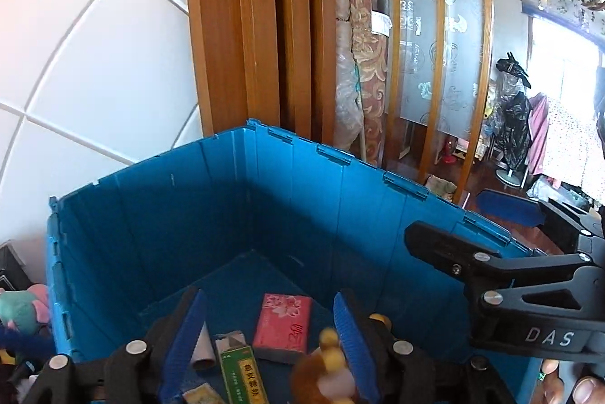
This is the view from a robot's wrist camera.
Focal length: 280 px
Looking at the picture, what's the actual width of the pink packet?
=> 86 mm
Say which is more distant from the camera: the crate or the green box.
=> the crate
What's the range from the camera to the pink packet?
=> 430 mm
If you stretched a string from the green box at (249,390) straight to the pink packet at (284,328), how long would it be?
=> 119 mm
